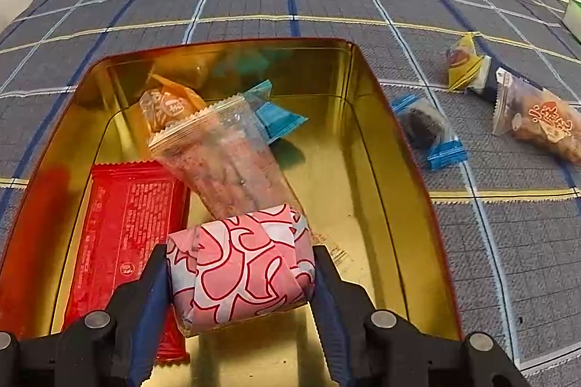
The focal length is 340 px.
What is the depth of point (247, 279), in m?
0.10
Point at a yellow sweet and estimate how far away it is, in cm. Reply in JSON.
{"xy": [462, 63], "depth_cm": 22.6}
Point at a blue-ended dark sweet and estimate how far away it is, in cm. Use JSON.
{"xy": [428, 133], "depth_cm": 19.2}
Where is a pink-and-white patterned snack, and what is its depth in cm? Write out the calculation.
Pixel: (241, 270)
Edge pixels: (170, 287), (313, 248)
Size in pixels = √((313 − 170)² + (287 − 248)²) = 148 px
Physical size ≈ 4.7 cm
Distance from the camera = focal length × physical size ÷ size in pixels = 340 × 4.7 ÷ 148 = 10.8 cm
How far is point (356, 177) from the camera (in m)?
0.19
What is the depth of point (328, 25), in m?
0.31
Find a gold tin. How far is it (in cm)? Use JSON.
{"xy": [384, 116], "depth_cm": 16.3}
